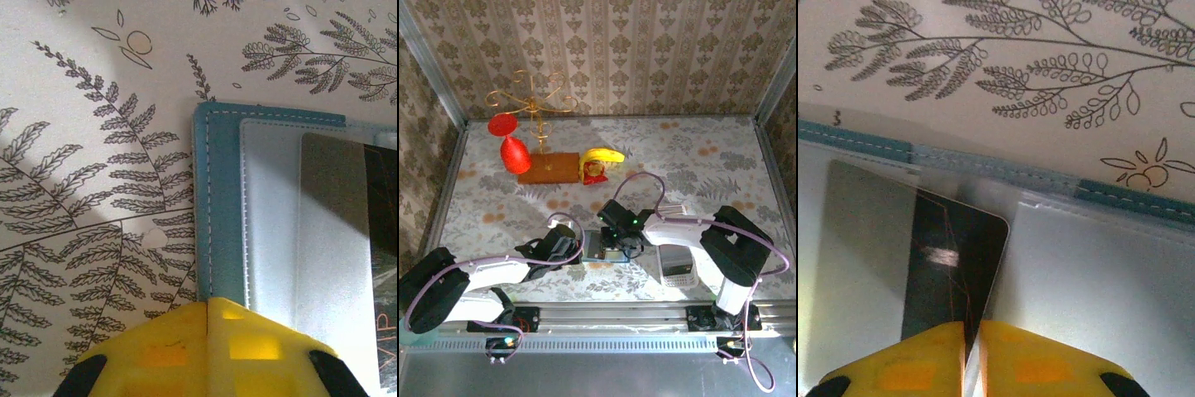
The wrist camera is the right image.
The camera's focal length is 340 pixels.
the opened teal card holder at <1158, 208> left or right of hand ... Right.
